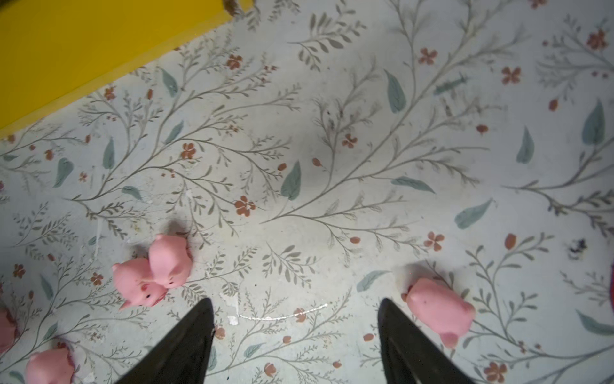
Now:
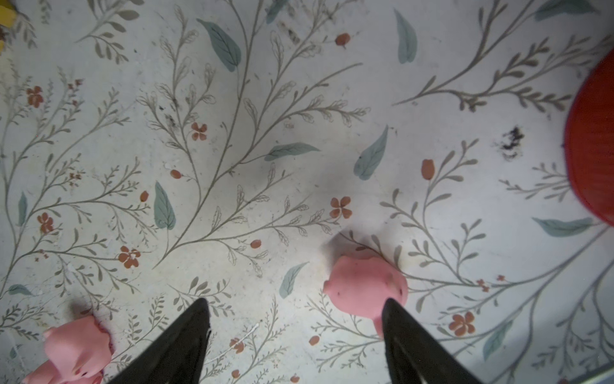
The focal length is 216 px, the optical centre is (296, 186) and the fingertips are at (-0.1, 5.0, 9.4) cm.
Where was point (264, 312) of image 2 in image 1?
[336, 296]
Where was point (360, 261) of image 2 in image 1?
[443, 286]
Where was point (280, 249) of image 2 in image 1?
[373, 252]
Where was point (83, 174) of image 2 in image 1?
[241, 130]
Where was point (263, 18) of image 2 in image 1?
[431, 90]
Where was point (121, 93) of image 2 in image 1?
[302, 89]
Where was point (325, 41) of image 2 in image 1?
[469, 123]
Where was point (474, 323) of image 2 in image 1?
[505, 375]
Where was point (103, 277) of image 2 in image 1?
[213, 213]
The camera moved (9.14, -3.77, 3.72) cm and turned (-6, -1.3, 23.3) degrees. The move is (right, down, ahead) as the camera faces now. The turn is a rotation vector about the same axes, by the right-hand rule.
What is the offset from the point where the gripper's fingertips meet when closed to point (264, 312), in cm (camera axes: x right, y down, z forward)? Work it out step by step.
Same point in image 1: (336, 296)
Lens distortion: small
Without the rotation = (336, 296) rotated by (6, 1.3, -23.3) degrees = (374, 246)
Parallax in x = 374 - 264 = 110 px
Pixels from centre = 374 - 296 = 78 px
Depth = (focal length × move right - pixels from centre × move ahead) / parallax = (216 × 9.14 - 78 × 3.72) / 110 = (1974.24 - 290.16) / 110 = 1684.08 / 110 = 15.3 cm
Right of the camera ≈ -2.3 cm
Down from the camera ≈ 8.3 cm
From the fingertips = (right, down, depth) - fingertips = (-2.3, 8.3, 15.3) - (-0.1, 5.0, 9.4) = (-2.2, 3.3, 5.9) cm
Between the fingers? no
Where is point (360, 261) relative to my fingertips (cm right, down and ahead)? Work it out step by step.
Same point in image 1: (443, 286)
Lens distortion: small
Without the rotation = (443, 286) rotated by (6, 1.3, -23.3) degrees = (469, 196)
Parallax in x = 469 - 360 = 109 px
Pixels from centre = 469 - 296 = 173 px
Depth = (focal length × move right - pixels from centre × move ahead) / parallax = (216 × 9.14 - 173 × 3.72) / 109 = (1974.24 - 643.56) / 109 = 1330.68 / 109 = 12.2 cm
Right of the camera ≈ 3.7 cm
Down from the camera ≈ 4.0 cm
From the fingertips = (right, down, depth) - fingertips = (3.7, 4.0, 12.2) - (-0.1, 5.0, 9.4) = (3.8, -1.0, 2.8) cm
Between the fingers? no
